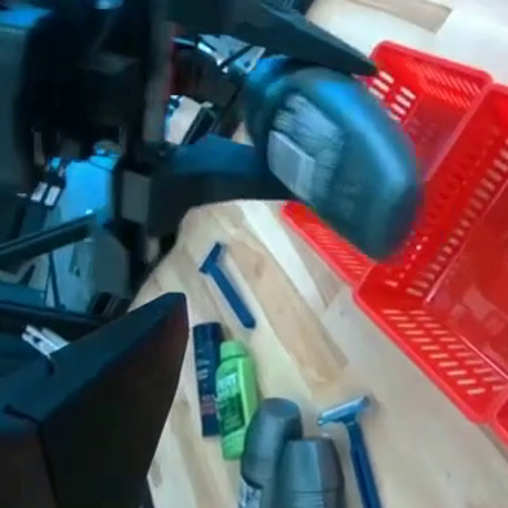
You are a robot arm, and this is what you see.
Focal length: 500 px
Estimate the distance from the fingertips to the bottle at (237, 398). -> Roughly 34.3 centimetres.
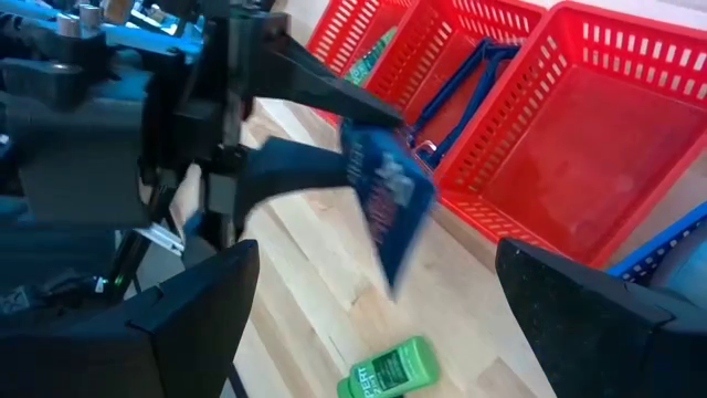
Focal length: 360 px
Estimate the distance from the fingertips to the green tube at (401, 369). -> Roughly 21.9 centimetres.
